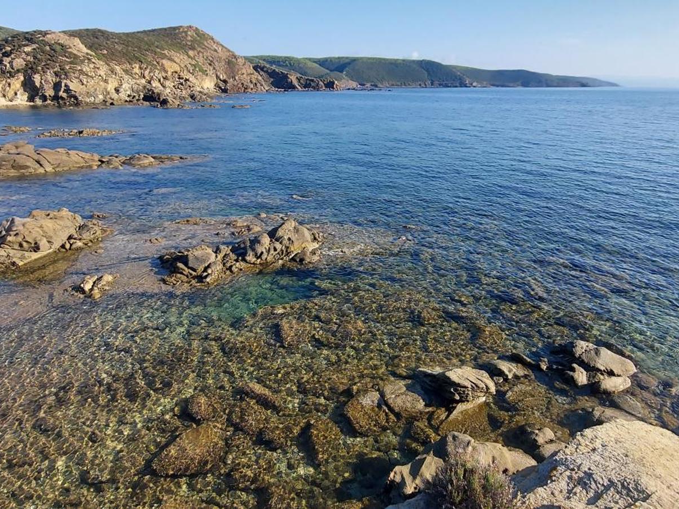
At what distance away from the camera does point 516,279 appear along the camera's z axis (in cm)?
2758

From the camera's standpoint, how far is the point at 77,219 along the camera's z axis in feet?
116

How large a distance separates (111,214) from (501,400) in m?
35.8

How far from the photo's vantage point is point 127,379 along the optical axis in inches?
737

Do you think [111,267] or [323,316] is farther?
[111,267]

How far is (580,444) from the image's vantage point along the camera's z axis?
42.6ft

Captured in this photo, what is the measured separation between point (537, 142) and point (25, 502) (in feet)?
264

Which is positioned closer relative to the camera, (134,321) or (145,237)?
(134,321)

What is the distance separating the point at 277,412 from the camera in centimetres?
1695

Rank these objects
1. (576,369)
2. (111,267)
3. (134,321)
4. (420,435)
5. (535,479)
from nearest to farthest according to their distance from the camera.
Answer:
(535,479), (420,435), (576,369), (134,321), (111,267)

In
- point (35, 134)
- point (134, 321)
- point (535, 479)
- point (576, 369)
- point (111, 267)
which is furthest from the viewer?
point (35, 134)

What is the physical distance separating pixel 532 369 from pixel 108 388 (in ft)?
59.0

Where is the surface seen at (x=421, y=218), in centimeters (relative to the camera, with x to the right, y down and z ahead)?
(731, -323, 3928)

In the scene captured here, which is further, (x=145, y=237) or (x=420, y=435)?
(x=145, y=237)

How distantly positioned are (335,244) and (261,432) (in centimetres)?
1895

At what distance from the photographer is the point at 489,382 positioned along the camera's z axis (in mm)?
18063

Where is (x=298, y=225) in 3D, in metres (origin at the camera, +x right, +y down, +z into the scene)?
(-3.02, -2.10, 32.84)

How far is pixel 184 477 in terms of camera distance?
14231 millimetres

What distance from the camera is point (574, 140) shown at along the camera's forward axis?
3071 inches

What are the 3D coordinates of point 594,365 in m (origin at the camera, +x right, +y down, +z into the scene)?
(10.93, 4.74, 18.85)

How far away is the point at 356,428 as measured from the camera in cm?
1612

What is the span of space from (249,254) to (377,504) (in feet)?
63.9

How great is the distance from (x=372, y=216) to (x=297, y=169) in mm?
22329
